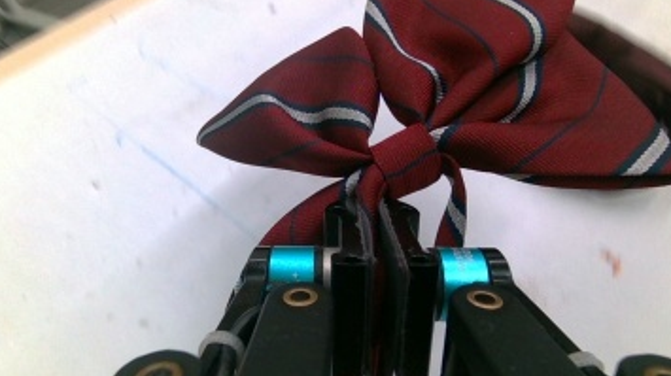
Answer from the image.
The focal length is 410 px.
the knot at x=405, y=153 grip opening (millimeters) = 14
the dark red striped necktie at x=528, y=99 camera distance (millimeters) = 100
